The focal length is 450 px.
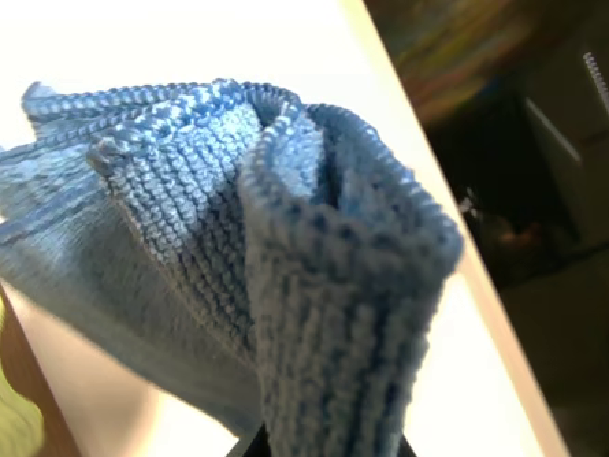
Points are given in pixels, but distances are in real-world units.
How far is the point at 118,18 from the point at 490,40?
2757 mm

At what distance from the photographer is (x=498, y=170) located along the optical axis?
2.710 meters

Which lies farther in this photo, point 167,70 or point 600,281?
point 600,281

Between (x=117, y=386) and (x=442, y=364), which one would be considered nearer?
(x=442, y=364)

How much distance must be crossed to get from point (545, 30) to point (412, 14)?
789 millimetres

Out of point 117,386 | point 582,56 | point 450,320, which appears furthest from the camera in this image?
point 582,56

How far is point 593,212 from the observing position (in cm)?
255.2

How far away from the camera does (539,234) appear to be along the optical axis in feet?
8.726

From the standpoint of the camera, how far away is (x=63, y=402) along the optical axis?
0.400 meters

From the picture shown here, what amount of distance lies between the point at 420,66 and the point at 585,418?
2.448 m

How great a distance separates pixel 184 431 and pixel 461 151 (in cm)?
267.2

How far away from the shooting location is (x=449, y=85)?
107.61 inches

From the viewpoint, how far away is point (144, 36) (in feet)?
1.345

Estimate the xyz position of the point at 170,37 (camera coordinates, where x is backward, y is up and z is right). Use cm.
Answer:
(-40.7, 17.2, -12.0)

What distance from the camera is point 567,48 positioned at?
2.523 meters

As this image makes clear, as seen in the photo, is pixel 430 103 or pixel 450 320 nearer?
pixel 450 320

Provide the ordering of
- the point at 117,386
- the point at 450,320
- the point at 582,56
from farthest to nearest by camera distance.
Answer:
the point at 582,56, the point at 117,386, the point at 450,320

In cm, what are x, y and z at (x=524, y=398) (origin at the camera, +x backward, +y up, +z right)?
(-37.9, -15.1, 19.5)

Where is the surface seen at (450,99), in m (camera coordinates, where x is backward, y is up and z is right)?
(-2.740, 0.809, 0.917)

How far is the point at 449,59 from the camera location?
2.714m

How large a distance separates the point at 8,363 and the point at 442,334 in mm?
363

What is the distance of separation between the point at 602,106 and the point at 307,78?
2.761 m

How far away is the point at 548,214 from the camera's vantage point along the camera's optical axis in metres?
2.638
